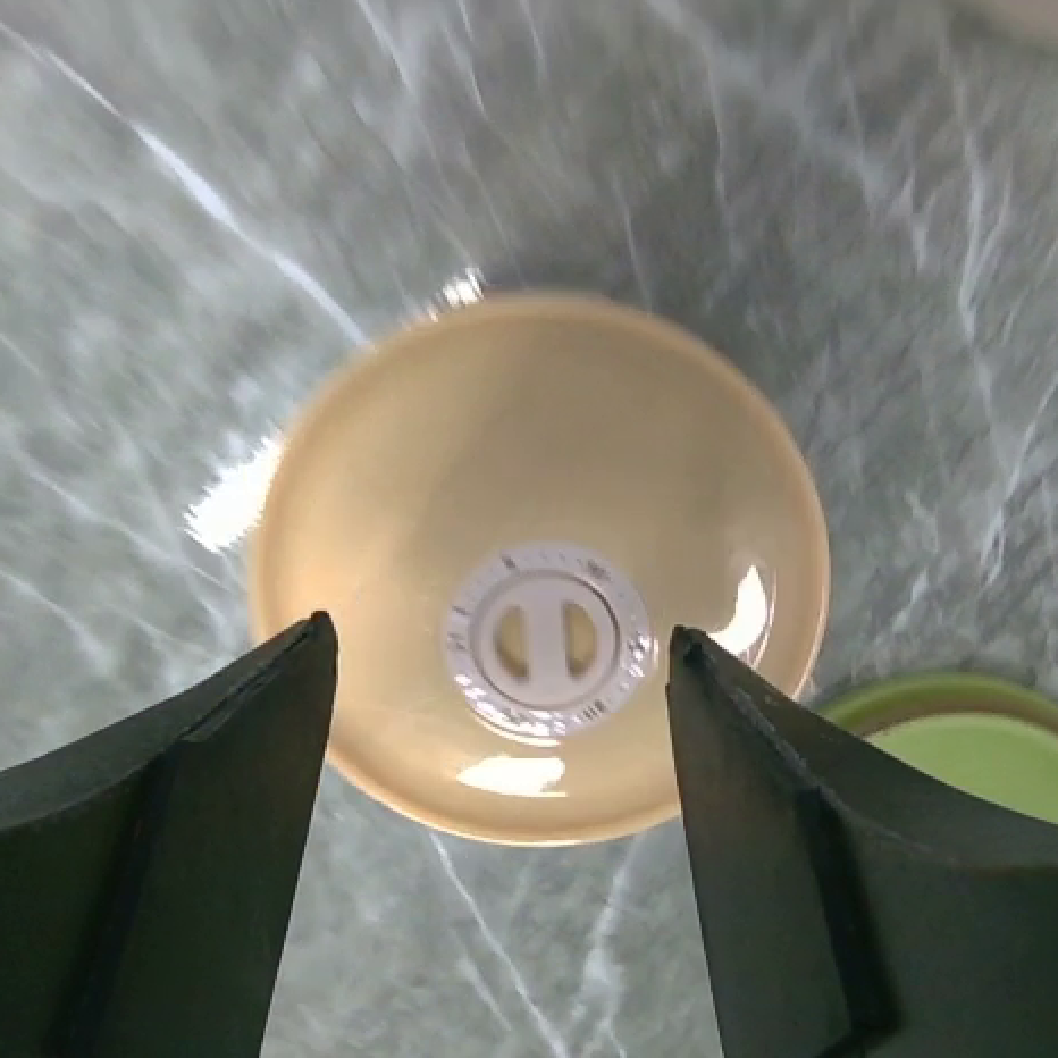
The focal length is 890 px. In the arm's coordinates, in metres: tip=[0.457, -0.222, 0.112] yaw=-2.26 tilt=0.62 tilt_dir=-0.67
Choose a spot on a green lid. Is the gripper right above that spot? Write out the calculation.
Green lid: pixel (988, 736)
Where the gripper would land: (509, 583)
Gap right in the image: about 0.131 m
Gap up in the image: about -0.060 m
Image right, in the arm's axes = (cos(yaw), sin(yaw)) = (cos(-2.26), sin(-2.26)) = (-0.636, -0.772)
Image up, in the arm's axes = (-sin(yaw), cos(yaw)) = (0.772, -0.636)
Move = gap right * image right + gap up * image up = 0.131 * (-0.636, -0.772) + (-0.060) * (0.772, -0.636) = (-0.130, -0.063) m
Goal = tip + move = (0.457, -0.222) + (-0.130, -0.063) = (0.327, -0.285) m
Distance to move = sqrt((-0.130)^2 + (-0.063)^2) = 0.144 m
Lined up (within 0.02 m)? 0.144 >= 0.02, so no
